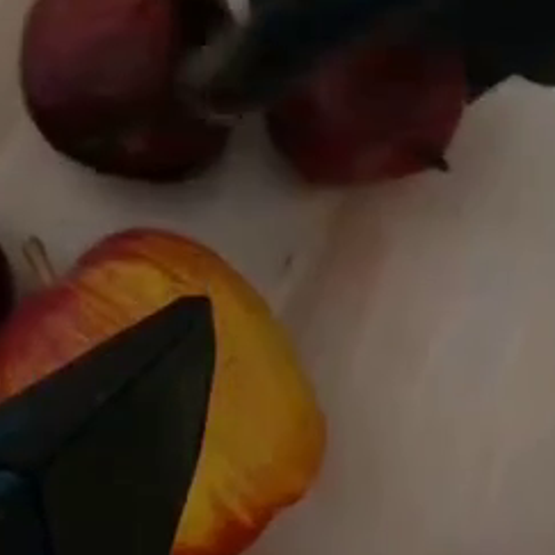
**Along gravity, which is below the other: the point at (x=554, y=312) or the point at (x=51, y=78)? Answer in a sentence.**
It's the point at (x=554, y=312).

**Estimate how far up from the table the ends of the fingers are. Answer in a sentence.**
I'd estimate 0.142 m.

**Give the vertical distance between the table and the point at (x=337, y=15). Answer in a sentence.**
It's 0.138 m up.

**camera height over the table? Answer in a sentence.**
The camera is at 0.248 m.

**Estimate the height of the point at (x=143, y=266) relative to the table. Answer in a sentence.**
It's 0.064 m up.

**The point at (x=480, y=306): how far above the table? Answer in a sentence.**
Its height is 0.000 m.

